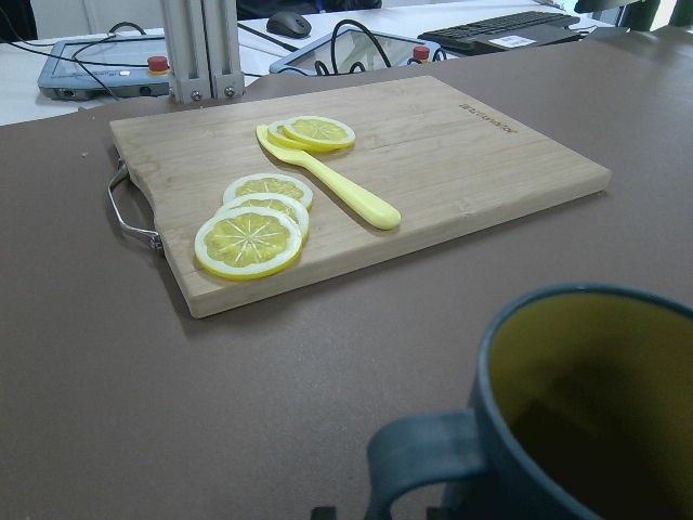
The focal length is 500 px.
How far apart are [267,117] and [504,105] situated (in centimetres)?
25.3

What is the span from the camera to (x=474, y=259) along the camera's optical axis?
1.036ft

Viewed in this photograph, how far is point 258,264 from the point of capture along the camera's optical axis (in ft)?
0.866

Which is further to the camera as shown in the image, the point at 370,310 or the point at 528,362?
the point at 370,310

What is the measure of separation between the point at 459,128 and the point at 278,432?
31.7 centimetres

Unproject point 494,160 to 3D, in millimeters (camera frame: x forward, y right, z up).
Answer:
(390, 114, 79)

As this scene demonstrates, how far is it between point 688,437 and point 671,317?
40 millimetres

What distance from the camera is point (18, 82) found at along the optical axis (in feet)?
2.604

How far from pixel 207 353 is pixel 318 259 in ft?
0.257

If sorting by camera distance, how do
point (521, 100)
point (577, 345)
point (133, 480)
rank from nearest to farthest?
1. point (577, 345)
2. point (133, 480)
3. point (521, 100)

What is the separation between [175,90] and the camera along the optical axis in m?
0.473

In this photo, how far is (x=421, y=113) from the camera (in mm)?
458

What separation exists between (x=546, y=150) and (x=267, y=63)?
0.623 metres

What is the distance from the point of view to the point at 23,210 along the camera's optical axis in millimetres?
335

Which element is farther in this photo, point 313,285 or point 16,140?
point 16,140

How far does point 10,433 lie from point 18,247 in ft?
0.456

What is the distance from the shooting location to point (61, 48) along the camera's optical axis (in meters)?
0.848

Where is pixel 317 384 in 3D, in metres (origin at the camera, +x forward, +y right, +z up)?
(0.235, -0.014, -0.056)

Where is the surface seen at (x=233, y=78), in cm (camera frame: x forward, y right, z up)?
(48.5, -11.0, 17.8)

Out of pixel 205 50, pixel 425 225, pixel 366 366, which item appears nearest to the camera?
pixel 366 366

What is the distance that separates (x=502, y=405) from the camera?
16.5 centimetres

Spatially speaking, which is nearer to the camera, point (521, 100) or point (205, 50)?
point (205, 50)

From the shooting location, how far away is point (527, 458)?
0.368 ft
